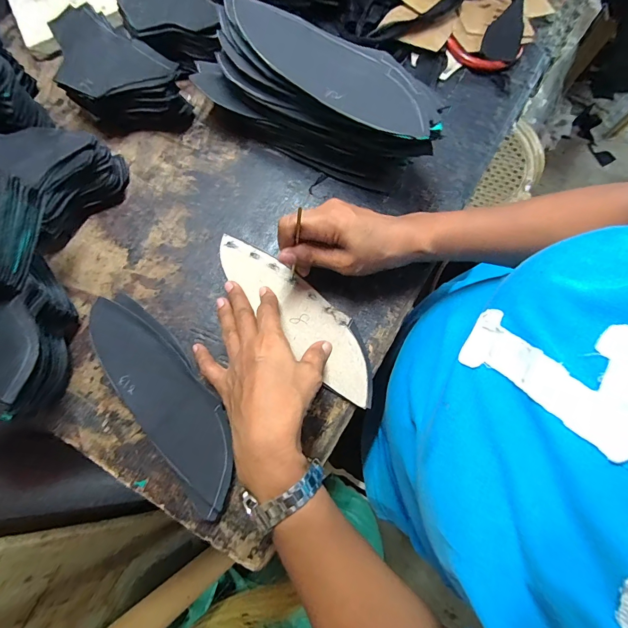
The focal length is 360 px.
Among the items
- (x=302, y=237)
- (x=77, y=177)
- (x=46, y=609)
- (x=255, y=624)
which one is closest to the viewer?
(x=302, y=237)

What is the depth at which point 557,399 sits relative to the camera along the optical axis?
0.195 metres

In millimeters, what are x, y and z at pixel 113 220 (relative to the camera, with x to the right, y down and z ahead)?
(-219, -102, 394)

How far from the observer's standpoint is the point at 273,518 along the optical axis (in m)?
0.242

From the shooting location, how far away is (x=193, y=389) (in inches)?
13.34

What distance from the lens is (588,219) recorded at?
0.991 feet

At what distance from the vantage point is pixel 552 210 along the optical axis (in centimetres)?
31.4

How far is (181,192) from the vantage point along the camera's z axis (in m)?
0.401

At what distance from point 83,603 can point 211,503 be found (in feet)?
1.348

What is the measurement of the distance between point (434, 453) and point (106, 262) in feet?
1.189

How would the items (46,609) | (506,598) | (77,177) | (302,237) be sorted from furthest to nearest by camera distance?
(46,609) > (77,177) > (302,237) > (506,598)

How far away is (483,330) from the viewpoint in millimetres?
251

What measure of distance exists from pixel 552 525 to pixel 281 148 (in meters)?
0.401

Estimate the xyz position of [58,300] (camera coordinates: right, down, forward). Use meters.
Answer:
(-0.235, -0.012, 0.333)

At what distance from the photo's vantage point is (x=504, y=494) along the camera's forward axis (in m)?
0.192

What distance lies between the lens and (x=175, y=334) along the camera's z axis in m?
0.359

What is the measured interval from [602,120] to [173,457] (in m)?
1.751

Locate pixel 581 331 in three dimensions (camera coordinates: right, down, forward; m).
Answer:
(0.151, 0.010, 0.204)

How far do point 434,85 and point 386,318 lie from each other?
29.7cm

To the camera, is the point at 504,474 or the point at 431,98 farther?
the point at 431,98

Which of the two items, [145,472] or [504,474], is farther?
[145,472]

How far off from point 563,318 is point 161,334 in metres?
0.328
